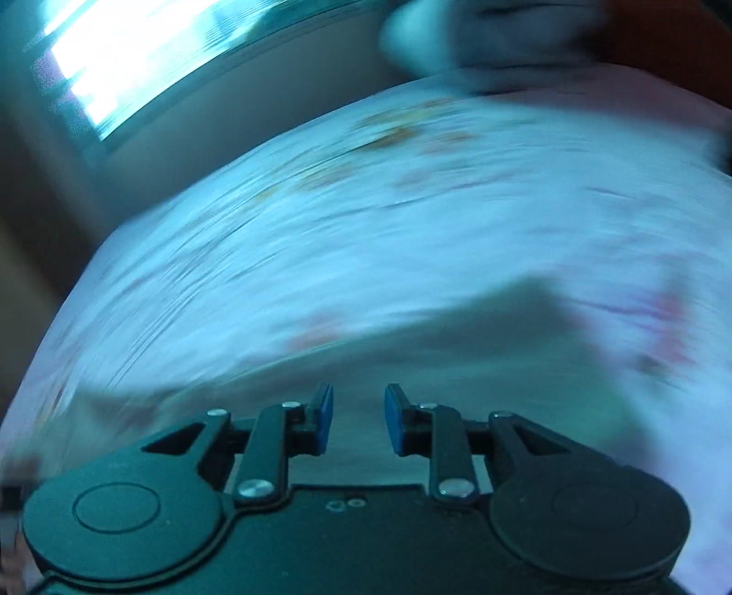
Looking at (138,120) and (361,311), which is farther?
(138,120)

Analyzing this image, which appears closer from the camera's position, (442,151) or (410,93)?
(442,151)

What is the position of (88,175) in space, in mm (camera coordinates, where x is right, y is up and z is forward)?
(-1401, 707, 1244)

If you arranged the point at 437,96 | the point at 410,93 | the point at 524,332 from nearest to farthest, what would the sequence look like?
the point at 524,332
the point at 437,96
the point at 410,93

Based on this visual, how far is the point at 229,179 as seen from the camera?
86.4cm

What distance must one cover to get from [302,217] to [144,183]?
1.593 metres

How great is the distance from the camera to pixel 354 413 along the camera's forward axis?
21.9cm

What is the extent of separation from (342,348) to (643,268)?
26.0 centimetres

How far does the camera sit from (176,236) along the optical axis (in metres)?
0.699

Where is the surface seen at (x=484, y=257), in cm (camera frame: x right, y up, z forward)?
(10.9, 4.7, 27.9)

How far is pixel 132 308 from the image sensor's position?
525mm

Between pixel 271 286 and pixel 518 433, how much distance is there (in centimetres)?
33.4

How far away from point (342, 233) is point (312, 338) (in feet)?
0.527

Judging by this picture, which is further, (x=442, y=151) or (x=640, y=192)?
(x=442, y=151)

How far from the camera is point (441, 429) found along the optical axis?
0.082 meters

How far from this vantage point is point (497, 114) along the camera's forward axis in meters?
0.514

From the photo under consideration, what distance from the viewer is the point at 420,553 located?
42 millimetres

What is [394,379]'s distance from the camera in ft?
0.742

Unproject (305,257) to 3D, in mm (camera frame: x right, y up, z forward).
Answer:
(-61, 63, 390)

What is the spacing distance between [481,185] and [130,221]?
1.476 meters

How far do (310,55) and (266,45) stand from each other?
225 millimetres

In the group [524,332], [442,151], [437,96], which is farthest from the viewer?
[437,96]

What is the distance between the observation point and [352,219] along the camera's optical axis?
0.410 meters
